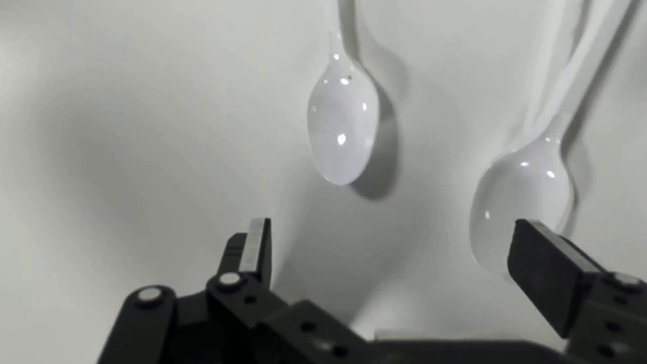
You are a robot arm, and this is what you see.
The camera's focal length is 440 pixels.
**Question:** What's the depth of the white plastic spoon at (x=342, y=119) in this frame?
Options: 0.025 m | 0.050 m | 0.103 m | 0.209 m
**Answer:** 0.209 m

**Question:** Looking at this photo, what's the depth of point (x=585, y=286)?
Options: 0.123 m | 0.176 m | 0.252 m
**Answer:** 0.123 m

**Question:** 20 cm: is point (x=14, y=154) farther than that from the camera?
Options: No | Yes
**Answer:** Yes

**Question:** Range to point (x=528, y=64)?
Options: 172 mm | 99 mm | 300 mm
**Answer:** 172 mm

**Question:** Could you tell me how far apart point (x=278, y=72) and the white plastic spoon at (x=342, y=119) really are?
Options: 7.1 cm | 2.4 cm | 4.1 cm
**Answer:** 4.1 cm

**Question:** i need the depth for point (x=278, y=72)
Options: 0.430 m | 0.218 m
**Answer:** 0.218 m

